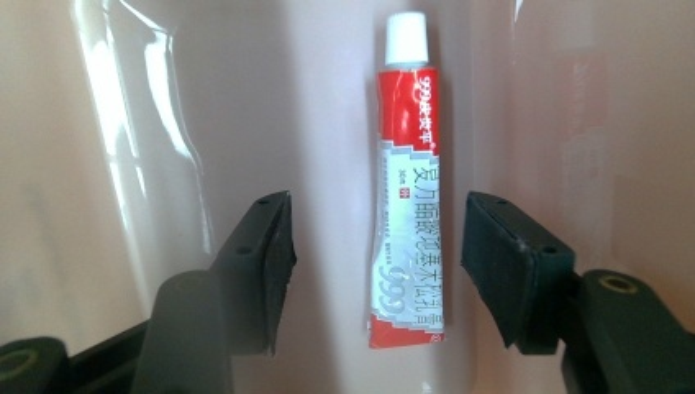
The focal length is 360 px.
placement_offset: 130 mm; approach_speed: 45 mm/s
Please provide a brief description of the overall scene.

A red and white tube with a white cap and printed Chinese characters lies in a pale, glossy plastic bin. Two dark gripper fingers are positioned on either side of the tube.

Find the real distance, not the image one, between point (x=441, y=183) and the white cap at (x=407, y=40). Round it.

0.06 meters.

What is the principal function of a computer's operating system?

It manages the computer's hardware and provides services on which other programs run.

How far into the scene is point (x=72, y=320), counting from the camera? Round it.

0.15 meters.

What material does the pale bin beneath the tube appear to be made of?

It appears to be made of smooth, glossy plastic.

How far away does point (x=418, y=266) sit from the point where this was shot? Round it.

0.14 meters.

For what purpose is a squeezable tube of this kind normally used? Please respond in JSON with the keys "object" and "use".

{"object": "squeezable tube", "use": "storing and dispensing a cream or ointment"}

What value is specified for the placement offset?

130 mm

